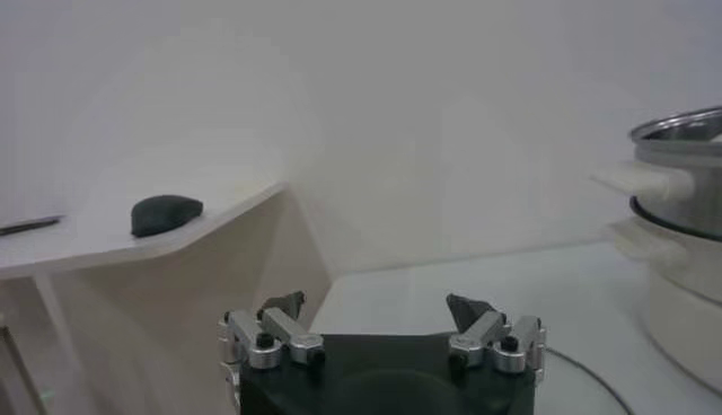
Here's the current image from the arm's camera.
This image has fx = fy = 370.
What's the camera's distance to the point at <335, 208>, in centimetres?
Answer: Roughly 70.3 centimetres from the viewpoint.
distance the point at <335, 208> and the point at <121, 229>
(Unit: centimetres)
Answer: Just about 34.8 centimetres.
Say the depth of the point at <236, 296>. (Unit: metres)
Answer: I'd say 0.791 metres.
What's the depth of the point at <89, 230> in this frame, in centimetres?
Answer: 61.2 centimetres, roughly.
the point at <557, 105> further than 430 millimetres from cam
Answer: Yes
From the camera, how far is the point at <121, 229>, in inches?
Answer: It's roughly 21.8 inches from the lens.
